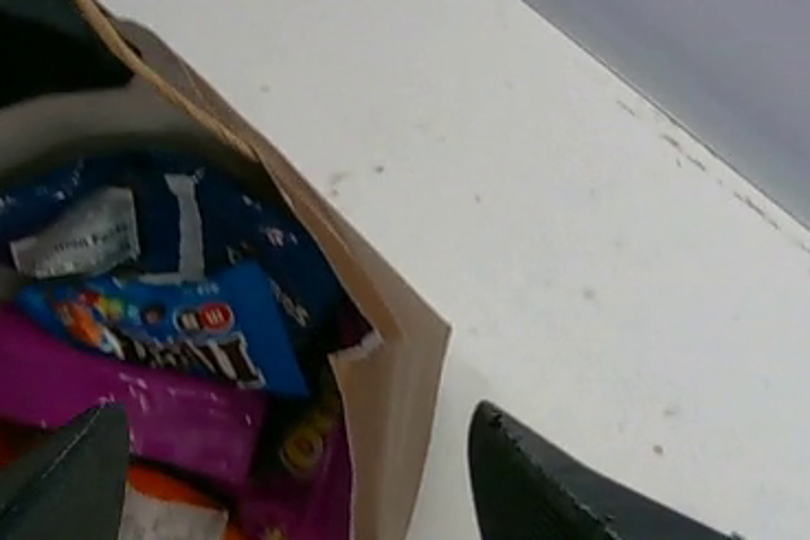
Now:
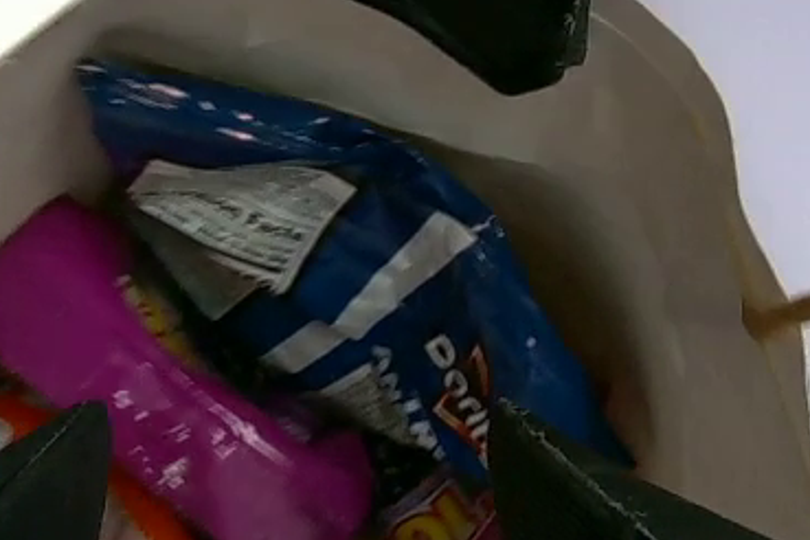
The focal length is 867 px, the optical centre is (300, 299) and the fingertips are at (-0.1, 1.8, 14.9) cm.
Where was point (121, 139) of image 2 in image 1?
out of view
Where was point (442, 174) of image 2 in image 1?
[159, 150]
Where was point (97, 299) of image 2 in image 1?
[51, 351]
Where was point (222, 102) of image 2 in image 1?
[27, 188]
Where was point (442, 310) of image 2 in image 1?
[217, 230]
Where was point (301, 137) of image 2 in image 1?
[74, 182]
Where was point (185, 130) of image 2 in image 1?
[18, 216]
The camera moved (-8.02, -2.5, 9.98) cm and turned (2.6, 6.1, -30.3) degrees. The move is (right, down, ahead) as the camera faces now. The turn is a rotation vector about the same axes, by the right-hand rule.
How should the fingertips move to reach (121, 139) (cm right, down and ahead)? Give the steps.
Same point in image 1: out of view, so can't triangulate
Estimated depth ~ 21.3 cm
Right of the camera = (x - centre x) * depth / focal length = (121 - 300) * 21.3 / 867 = -4.4 cm
Down from the camera = (y - centre y) * depth / focal length = (139 - 299) * 21.3 / 867 = -3.9 cm
Offset = (right, down, depth) - fingertips = (-4.4, -3.9, 21.3) - (-0.1, 1.8, 14.9) = (-4.3, -5.7, 6.4) cm
Between the fingers? no
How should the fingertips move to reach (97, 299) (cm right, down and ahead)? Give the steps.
Same point in image 1: (51, 351)
Lens distortion: small
Without the rotation = (51, 351) rotated by (-2.6, -6.1, 30.3) degrees = (-51, 229)
Shift in x = -51 - 97 = -148 px
Pixels from centre = -51 - 300 = -351 px
Depth = (focal length * move right - pixels from centre * move ahead) / shift = (867 * (-8.02) - (-351) * 9.98) / (-148) = (-6953.34 - (-3502.98)) / (-148) = -3450.36 / (-148) = 23.3 cm
Right of the camera = (x - centre x) * depth / focal length = (97 - 300) * 23.3 / 867 = -5.5 cm
Down from the camera = (y - centre y) * depth / focal length = (299 - 299) * 23.3 / 867 = 0.0 cm
Offset = (right, down, depth) - fingertips = (-5.5, 0.0, 23.3) - (-0.1, 1.8, 14.9) = (-5.4, -1.8, 8.4) cm
Between the fingers? no
